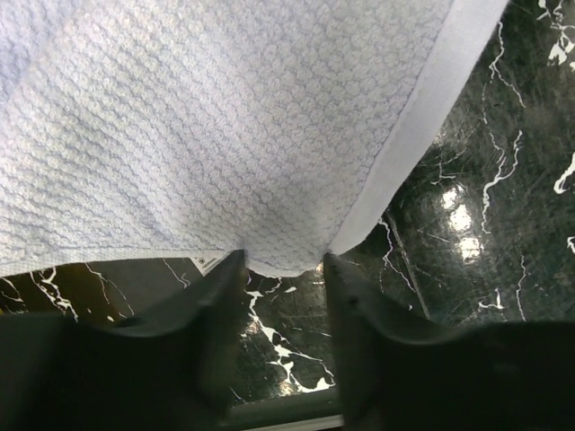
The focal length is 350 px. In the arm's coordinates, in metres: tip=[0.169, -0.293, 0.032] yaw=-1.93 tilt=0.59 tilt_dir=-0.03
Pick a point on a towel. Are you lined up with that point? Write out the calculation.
Towel: pixel (172, 127)
Spot straight below the gripper: (285, 261)
Error right in the picture ≈ -0.038 m
Error up in the picture ≈ 0.056 m
Picture right, in the arm's axes = (cos(yaw), sin(yaw)) = (cos(-1.93), sin(-1.93)) = (-0.352, -0.936)
Picture up, in the arm's axes = (-sin(yaw), cos(yaw)) = (0.936, -0.352)
Move = error right × picture right + error up × picture up = -0.038 × (-0.352, -0.936) + 0.056 × (0.936, -0.352) = (0.066, 0.016) m
Goal = tip + move = (0.169, -0.293) + (0.066, 0.016) = (0.235, -0.277) m
Length of the move = √(0.066² + 0.016²) = 0.068 m
Lined up (within 0.02 m)? 0.068 ≥ 0.02, so no
